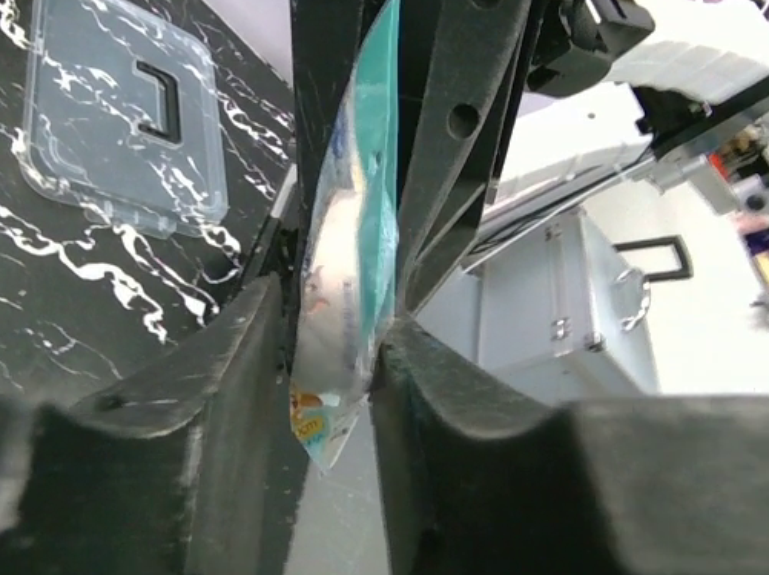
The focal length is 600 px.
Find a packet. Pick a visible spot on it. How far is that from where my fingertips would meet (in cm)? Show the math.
Where the fingertips would meet: at (319, 297), depth ~ 14.9 cm
Packet: at (353, 238), depth ~ 11.7 cm
Forward = object depth - fingertip depth = 11.7 - 14.9 = -3.2 cm
Right of the fingertips ~ 0.7 cm
Down from the fingertips ~ -1.5 cm
Distance = sqrt(forward**2 + right**2 + down**2) = sqrt((-3.2)**2 + 0.7**2 + (-1.5)**2) = 3.6 cm
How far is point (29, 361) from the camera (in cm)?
36.4
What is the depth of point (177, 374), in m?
0.09
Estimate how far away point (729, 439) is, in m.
0.03
